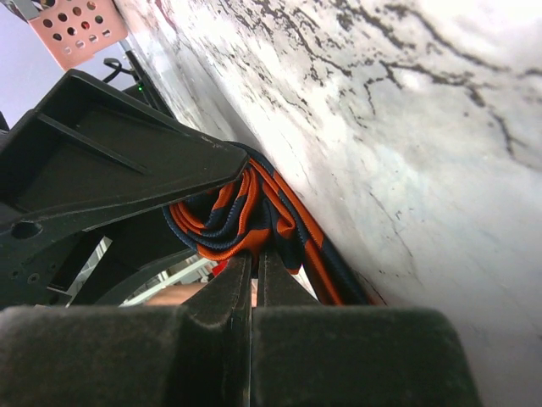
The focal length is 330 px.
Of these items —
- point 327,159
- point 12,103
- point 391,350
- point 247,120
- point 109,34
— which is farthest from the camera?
point 12,103

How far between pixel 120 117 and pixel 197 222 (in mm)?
55

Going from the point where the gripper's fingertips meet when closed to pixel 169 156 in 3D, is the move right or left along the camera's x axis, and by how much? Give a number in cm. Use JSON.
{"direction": "left", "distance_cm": 3.4}

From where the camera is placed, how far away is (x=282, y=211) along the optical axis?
0.13 meters

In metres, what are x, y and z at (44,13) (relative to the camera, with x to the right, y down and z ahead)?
(-0.227, -0.189, 0.326)

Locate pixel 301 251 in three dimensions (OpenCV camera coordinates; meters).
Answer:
(0.010, 0.017, 0.122)

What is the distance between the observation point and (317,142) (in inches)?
3.26

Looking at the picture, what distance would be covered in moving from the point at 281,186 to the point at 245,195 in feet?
0.06

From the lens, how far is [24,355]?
3.2cm

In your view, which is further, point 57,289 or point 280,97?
point 57,289

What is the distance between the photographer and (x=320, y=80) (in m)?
0.07

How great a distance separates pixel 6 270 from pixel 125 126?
71 mm

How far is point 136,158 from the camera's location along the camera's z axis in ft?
0.43

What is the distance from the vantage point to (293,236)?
12.4 cm

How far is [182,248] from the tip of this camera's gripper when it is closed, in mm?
46

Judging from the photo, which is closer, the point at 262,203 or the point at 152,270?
the point at 262,203

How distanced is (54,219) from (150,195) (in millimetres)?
34

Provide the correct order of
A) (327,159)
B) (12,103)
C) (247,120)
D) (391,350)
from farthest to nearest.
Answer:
1. (12,103)
2. (247,120)
3. (327,159)
4. (391,350)

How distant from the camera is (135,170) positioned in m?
0.13

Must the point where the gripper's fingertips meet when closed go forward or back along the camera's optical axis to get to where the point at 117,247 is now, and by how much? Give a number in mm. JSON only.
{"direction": "forward", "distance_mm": 27}

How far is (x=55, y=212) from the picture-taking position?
0.12 metres

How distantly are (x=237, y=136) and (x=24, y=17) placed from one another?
30.9 cm

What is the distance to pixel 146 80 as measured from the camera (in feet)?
1.67

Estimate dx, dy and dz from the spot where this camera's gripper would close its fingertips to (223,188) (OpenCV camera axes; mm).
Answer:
(-15, -27, -7)

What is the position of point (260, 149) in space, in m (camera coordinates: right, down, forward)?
(-0.005, -0.022, 0.135)

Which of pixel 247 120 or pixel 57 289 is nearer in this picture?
pixel 247 120

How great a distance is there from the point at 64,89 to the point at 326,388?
14.9 centimetres
